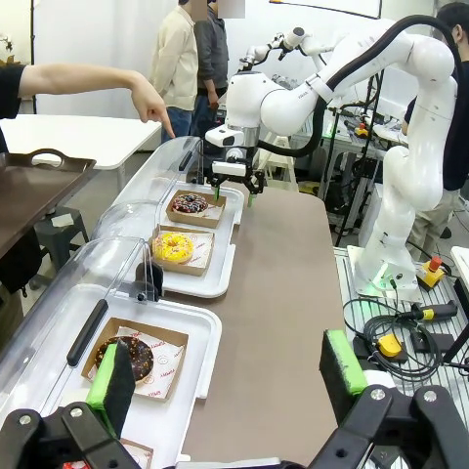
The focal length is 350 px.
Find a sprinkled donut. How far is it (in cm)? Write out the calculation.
Pixel: (190, 202)
Endpoints: (173, 203), (207, 203)
Apparent span = 207 - 173 = 34 px
True span: about 9.5 cm
Depth = focal length * true span / apparent span = 350 * 9.5 / 34 = 97.8 cm
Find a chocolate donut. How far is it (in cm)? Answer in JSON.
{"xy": [142, 359], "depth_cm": 53.5}
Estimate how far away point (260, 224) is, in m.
0.937
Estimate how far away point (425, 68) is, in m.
0.587
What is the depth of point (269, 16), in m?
2.574
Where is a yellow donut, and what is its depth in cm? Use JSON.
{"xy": [172, 246], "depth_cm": 77.9}
